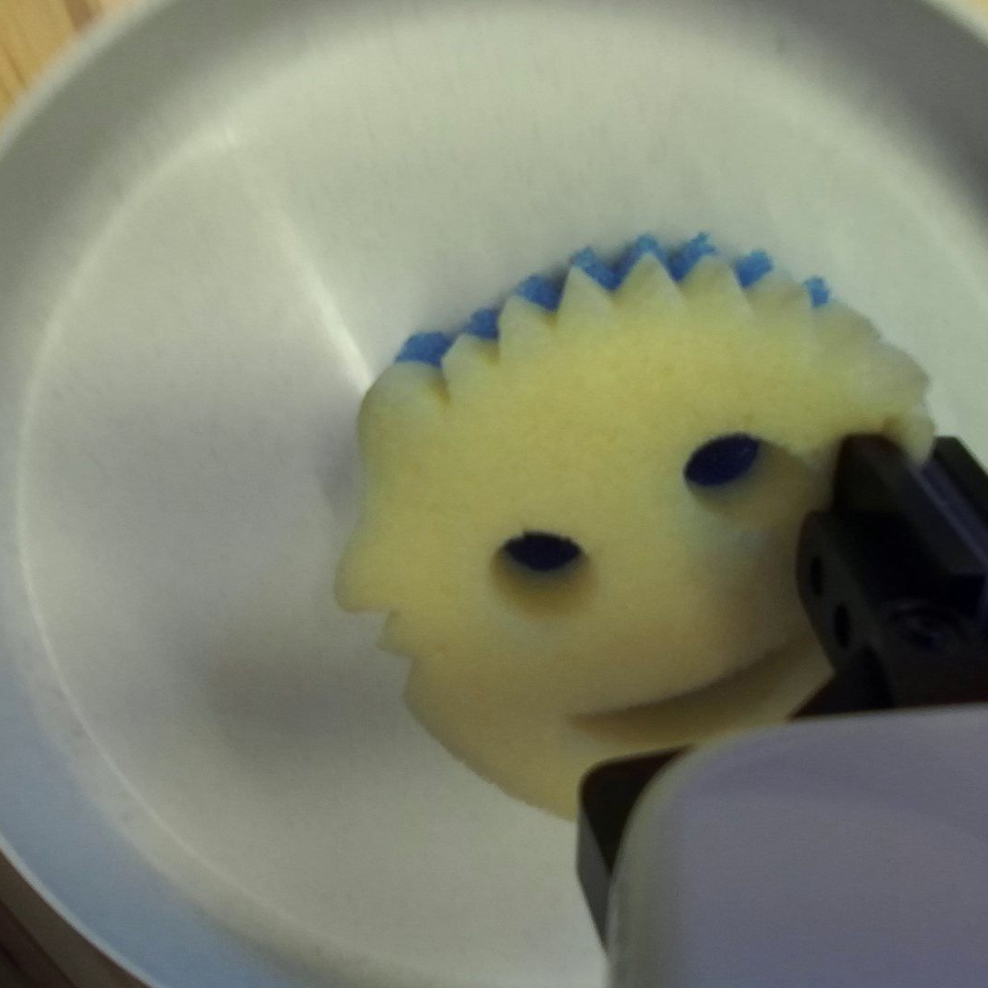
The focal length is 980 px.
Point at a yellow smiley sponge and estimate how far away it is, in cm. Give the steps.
Pixel: (602, 437)
Edges: (384, 635), (918, 367)
Apparent span = √((918 - 384)² + (635 - 367)²) = 597 px
Physical span ≈ 9.6 cm
Distance = focal length · physical span / apparent span = 980 · 9.6 / 597 = 15.8 cm
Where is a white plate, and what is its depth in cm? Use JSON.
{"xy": [284, 177], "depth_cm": 17.6}
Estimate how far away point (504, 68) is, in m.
0.167
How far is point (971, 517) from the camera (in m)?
0.129
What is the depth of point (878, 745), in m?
0.077
